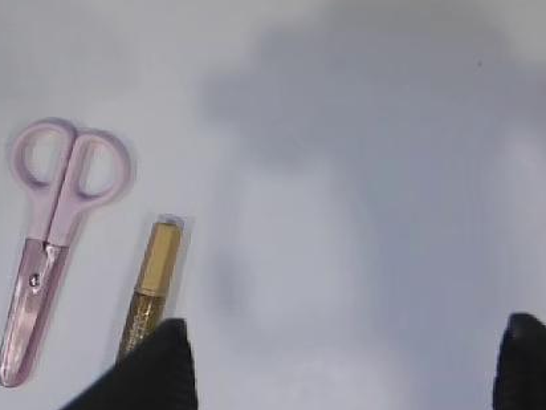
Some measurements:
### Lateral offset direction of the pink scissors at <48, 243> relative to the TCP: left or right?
left

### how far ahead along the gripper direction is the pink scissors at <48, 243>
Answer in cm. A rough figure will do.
~17 centimeters

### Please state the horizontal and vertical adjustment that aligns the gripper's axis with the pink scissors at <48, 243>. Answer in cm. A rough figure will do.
13 centimeters to the left / 7 centimeters down

